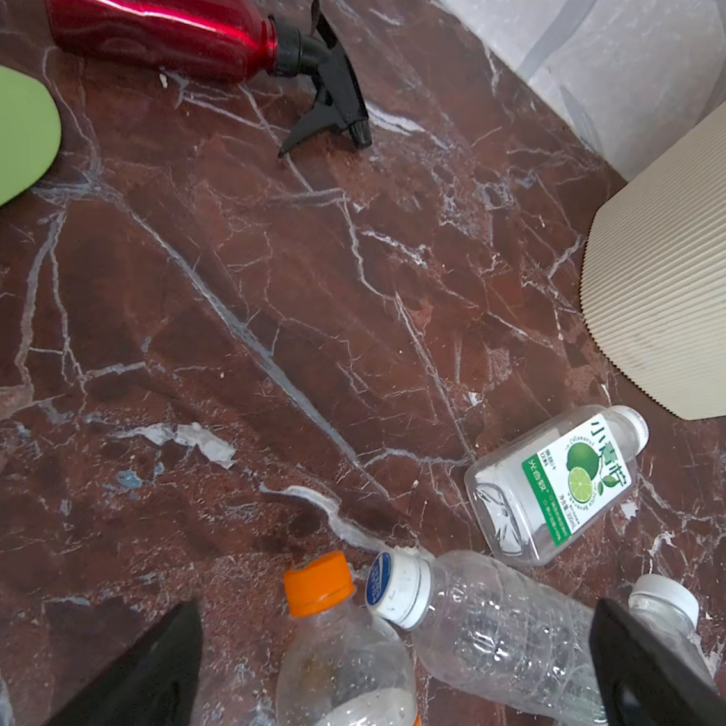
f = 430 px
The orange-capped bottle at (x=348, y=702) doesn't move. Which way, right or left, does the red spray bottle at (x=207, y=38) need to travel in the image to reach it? right
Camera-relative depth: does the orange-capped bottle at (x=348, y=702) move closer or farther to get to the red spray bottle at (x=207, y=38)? farther
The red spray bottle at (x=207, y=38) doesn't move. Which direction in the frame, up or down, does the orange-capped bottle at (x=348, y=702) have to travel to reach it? up
